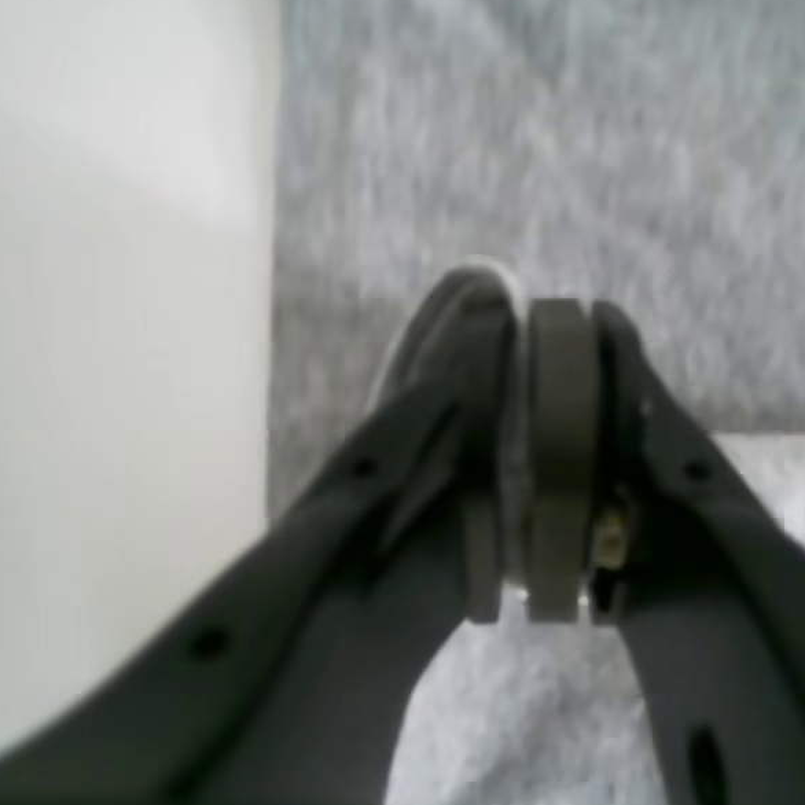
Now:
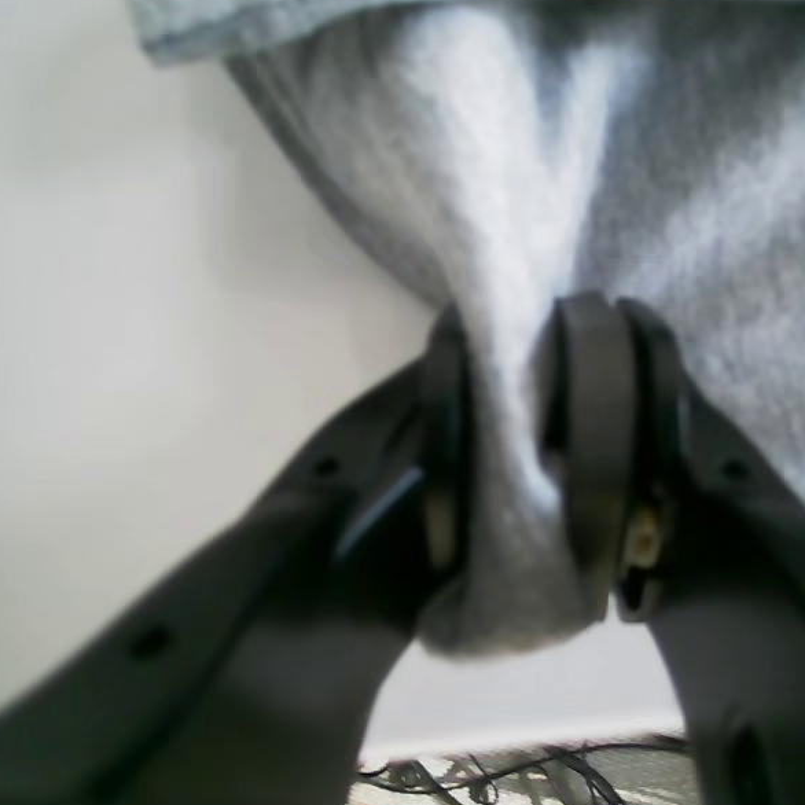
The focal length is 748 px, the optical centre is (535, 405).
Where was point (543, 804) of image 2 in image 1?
out of view
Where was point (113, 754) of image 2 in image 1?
on the gripper
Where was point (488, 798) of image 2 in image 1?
out of view
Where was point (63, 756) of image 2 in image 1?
on the gripper
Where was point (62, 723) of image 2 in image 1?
on the gripper
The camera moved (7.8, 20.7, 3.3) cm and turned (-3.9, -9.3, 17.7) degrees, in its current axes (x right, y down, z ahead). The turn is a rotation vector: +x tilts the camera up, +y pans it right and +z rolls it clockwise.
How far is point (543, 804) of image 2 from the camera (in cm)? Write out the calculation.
Same point in image 1: out of view, so can't triangulate
Depth ≈ 81.8 cm
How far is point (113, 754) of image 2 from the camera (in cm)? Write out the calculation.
Same point in image 1: it moves with the camera, so can't triangulate
Depth ≈ 5.1 cm
